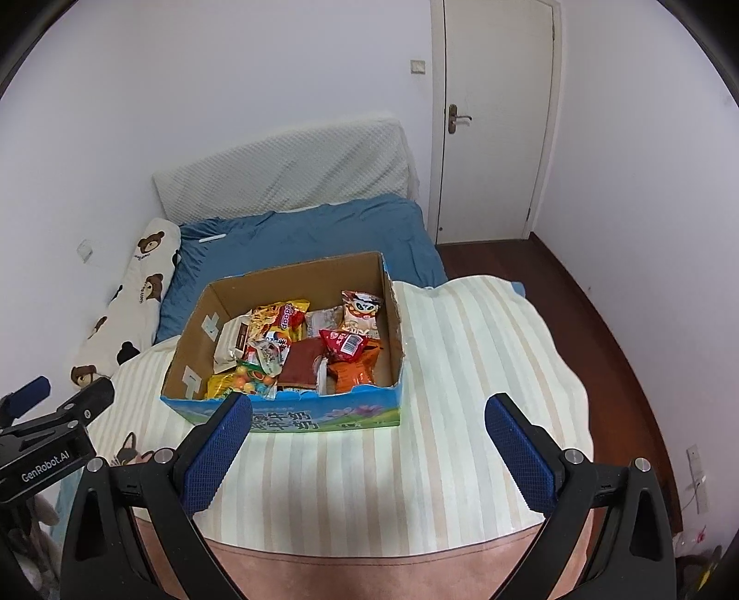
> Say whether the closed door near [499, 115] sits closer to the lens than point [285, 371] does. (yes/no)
No
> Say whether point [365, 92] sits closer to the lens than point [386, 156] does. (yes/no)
Yes
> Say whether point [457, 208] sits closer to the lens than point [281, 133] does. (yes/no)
No
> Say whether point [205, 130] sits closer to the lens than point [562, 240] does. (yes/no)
Yes
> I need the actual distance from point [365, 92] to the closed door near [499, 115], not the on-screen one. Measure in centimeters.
82
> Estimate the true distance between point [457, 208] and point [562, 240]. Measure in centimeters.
83
